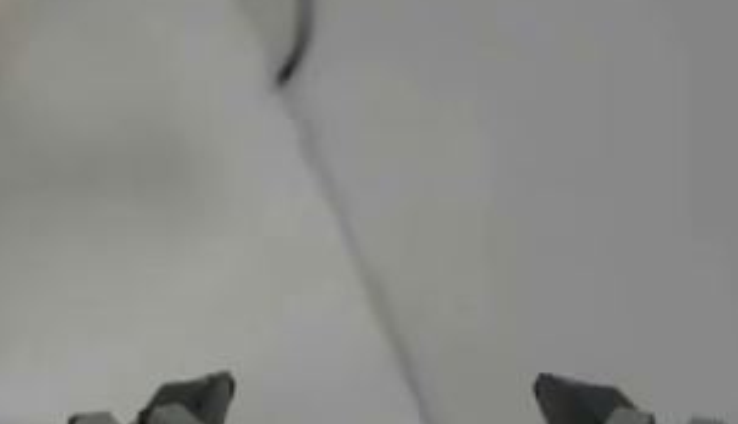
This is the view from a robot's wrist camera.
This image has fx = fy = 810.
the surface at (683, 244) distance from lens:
41.4 cm
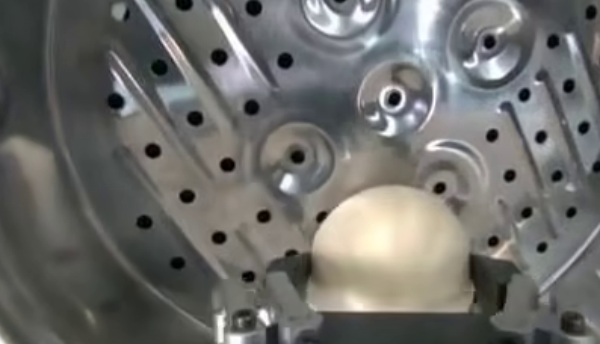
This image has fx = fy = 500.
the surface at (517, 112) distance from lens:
23.2 cm
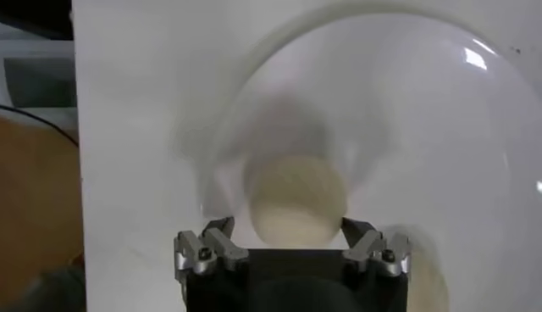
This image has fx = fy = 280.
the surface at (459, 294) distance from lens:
27.5 cm
